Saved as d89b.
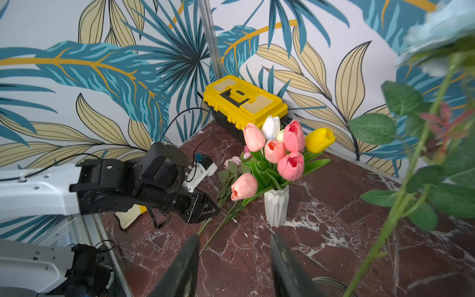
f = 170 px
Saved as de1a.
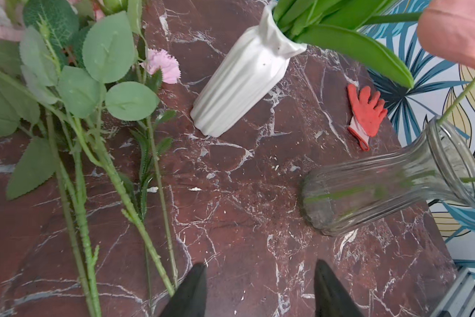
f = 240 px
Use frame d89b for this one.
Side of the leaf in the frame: right.
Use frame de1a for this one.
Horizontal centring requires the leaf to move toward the right.
